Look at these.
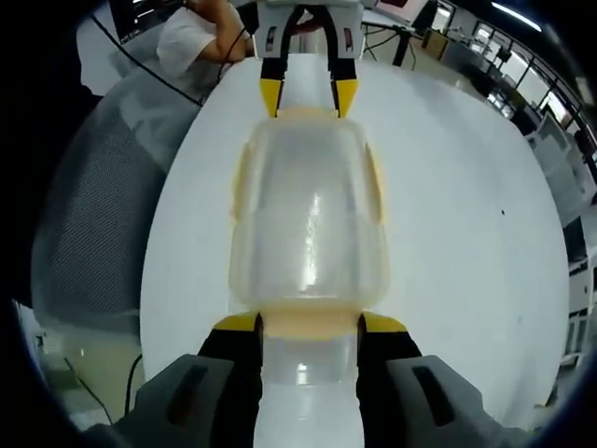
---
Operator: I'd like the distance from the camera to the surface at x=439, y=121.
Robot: 307 mm
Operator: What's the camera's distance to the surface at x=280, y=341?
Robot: 175 mm
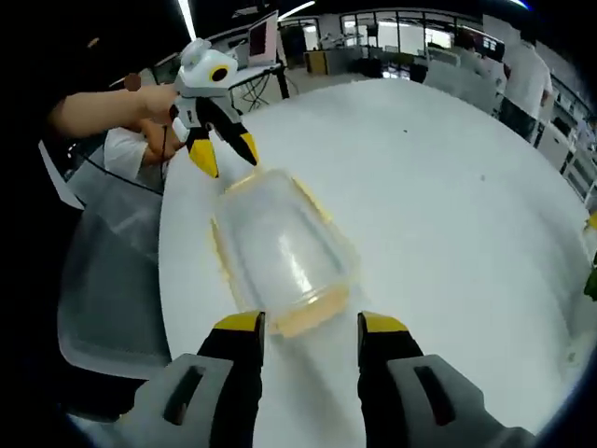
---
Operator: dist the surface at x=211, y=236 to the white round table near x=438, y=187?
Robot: 383 mm
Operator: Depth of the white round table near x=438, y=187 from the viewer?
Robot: 271 mm
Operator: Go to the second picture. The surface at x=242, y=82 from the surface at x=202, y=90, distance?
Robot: 490 mm
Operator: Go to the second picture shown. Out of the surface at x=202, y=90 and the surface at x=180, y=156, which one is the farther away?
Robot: The surface at x=180, y=156
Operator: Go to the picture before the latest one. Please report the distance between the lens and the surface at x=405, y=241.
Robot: 214 mm
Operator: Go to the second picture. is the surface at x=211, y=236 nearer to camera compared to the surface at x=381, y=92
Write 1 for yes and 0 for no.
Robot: 1
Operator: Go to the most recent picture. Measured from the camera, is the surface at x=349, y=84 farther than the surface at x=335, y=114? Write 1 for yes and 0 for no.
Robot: 1
